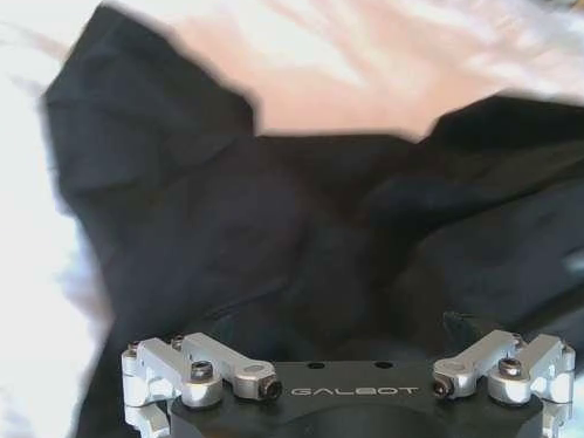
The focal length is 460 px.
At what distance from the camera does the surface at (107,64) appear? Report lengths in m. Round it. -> 0.38 meters
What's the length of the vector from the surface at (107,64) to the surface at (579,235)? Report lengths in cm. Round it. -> 39 centimeters
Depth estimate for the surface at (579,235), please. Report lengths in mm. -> 337 millimeters
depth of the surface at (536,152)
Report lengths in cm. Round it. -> 45 centimeters
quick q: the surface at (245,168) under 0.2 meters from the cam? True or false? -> false
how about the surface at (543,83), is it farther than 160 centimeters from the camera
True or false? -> false
